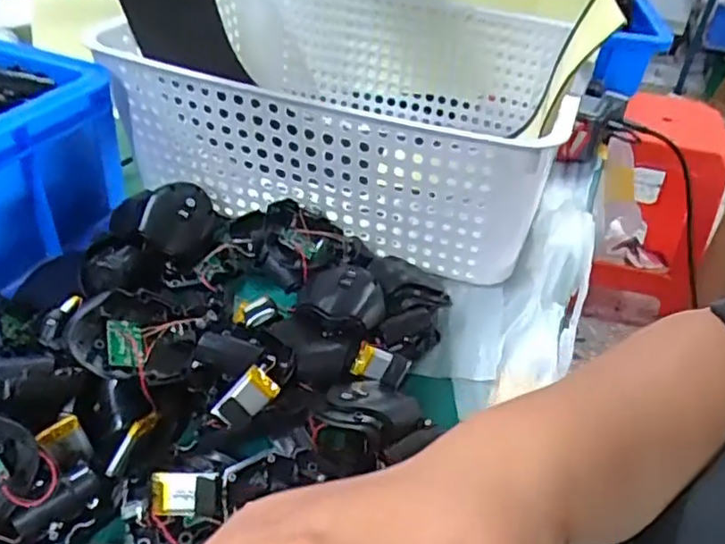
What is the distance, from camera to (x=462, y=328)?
1.452 feet

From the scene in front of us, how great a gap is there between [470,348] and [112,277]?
23.6 cm

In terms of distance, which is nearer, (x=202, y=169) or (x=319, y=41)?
(x=202, y=169)

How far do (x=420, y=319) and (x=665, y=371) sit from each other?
6.86 inches

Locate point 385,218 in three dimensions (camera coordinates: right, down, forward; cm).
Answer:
(1.7, -3.8, 45.8)

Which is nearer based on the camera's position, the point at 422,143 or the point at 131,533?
the point at 131,533

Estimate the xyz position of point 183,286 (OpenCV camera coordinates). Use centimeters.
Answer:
(-12.1, 1.0, 44.6)

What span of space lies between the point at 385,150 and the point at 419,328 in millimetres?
116

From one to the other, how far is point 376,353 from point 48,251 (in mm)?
249

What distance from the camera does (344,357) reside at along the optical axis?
15.17 inches

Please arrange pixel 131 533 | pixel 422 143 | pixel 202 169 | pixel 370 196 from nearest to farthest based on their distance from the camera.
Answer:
pixel 131 533 < pixel 422 143 < pixel 370 196 < pixel 202 169

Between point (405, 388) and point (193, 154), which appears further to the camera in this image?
point (193, 154)

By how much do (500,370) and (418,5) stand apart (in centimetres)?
37.3

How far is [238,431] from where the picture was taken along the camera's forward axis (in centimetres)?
32.1

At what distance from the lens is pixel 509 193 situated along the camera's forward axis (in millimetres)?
419

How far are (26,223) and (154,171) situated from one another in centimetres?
10.9

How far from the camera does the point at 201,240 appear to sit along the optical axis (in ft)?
1.544

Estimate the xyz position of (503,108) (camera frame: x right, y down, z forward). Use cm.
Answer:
(14.1, -16.2, 63.9)

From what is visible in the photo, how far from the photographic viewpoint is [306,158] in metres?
0.447

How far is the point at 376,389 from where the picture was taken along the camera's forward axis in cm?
36.2

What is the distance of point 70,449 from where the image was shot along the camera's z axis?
0.325 meters

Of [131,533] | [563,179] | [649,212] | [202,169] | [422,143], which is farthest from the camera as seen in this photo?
[649,212]

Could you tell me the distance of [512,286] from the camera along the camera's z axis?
463 mm
